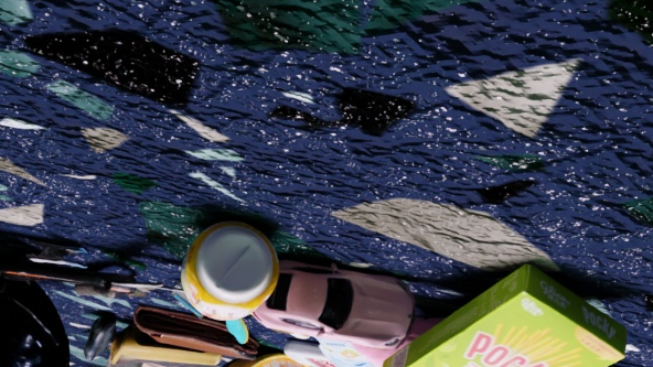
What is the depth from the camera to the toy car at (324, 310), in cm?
73.6
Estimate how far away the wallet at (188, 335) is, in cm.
111.1
